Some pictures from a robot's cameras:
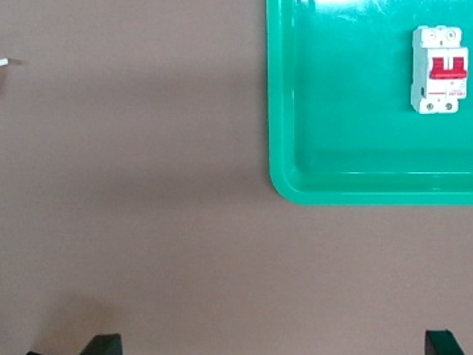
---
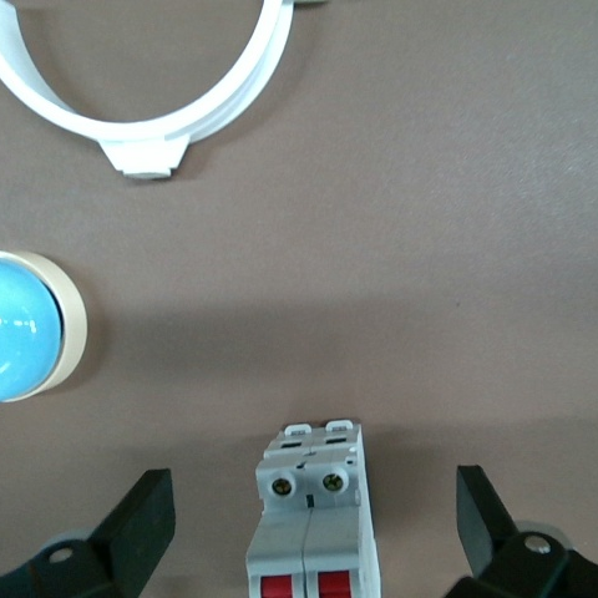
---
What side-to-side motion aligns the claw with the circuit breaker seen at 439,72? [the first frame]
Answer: right: 127 mm
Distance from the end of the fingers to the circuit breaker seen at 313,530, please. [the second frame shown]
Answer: about 17 mm
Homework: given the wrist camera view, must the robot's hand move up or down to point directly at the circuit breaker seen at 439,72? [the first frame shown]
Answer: up
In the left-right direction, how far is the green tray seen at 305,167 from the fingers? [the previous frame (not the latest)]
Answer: right: 12 mm
